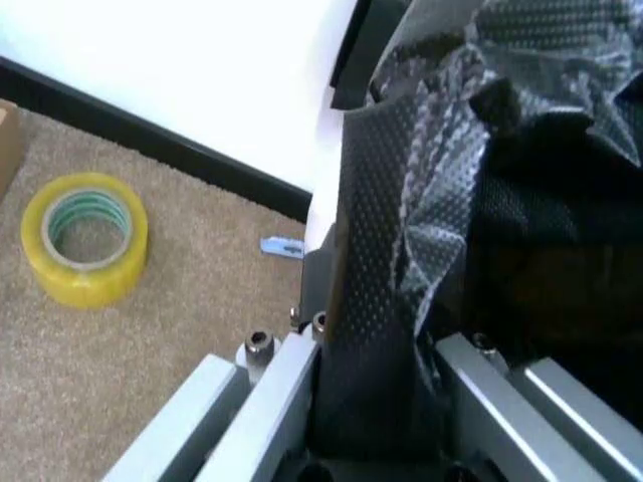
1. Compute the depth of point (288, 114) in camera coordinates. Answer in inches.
17.6in
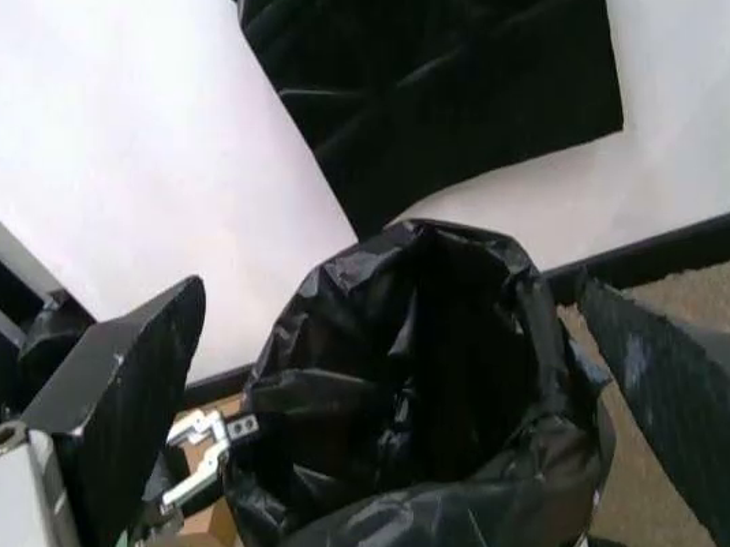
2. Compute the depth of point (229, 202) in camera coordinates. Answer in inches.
24.6in
